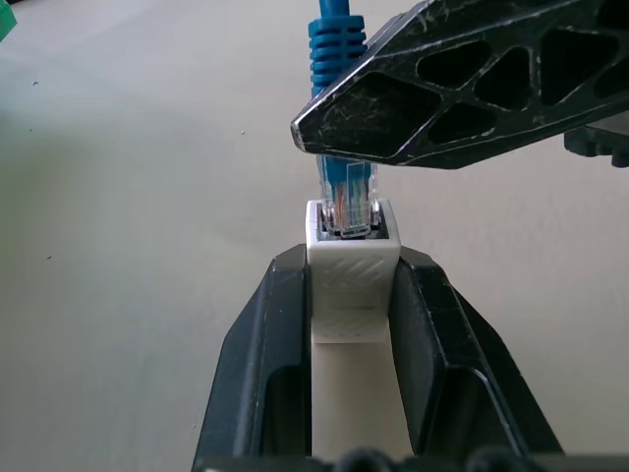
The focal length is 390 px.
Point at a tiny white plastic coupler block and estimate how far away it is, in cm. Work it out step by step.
Pixel: (352, 270)
Opposite edges: (311, 272), (394, 270)
Apparent size = sqrt((394 - 311)**2 + (272 - 270)**2) = 83 px
True size ~ 1.8 cm
Distance = focal length * true size / apparent size = 390 * 1.8 / 83 = 8.5 cm
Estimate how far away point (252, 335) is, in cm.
6.6
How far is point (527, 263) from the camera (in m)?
0.127
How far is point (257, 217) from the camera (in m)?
0.142
